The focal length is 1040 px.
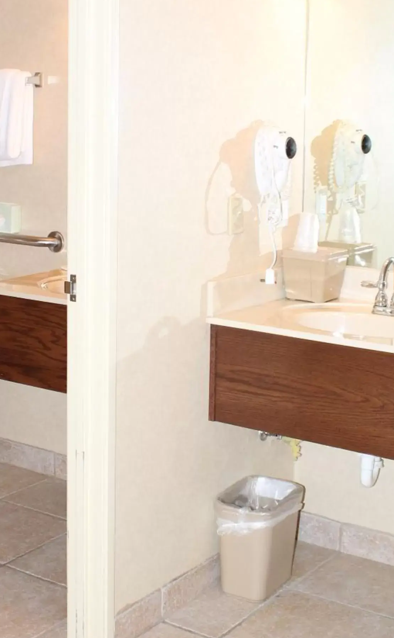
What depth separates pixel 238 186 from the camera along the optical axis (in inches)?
120

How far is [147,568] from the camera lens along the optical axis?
2897 mm

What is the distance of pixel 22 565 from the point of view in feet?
10.9

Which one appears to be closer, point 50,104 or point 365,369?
point 365,369

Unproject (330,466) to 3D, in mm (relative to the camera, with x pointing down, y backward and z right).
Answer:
(493, -3474, 444)

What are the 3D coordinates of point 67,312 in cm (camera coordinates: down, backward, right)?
(-2, -284, -35)

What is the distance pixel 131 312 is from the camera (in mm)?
2714

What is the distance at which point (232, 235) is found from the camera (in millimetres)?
3064

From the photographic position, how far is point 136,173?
105 inches

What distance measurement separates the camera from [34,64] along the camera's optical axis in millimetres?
3797

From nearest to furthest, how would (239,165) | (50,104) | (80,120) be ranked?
(80,120) → (239,165) → (50,104)

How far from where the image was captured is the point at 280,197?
312 cm

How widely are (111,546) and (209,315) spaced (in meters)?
0.71

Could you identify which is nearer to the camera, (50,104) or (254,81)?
(254,81)

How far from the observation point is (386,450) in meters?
2.71

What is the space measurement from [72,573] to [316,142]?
5.03 ft

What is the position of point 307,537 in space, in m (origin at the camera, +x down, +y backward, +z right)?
(0.75, -3.55, 0.38)

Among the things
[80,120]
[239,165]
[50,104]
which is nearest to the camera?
[80,120]

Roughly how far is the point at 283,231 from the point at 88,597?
1295 millimetres

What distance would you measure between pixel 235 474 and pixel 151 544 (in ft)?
1.46

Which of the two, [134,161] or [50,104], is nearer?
[134,161]

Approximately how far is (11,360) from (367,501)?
1.35 meters

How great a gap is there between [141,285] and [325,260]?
685 millimetres
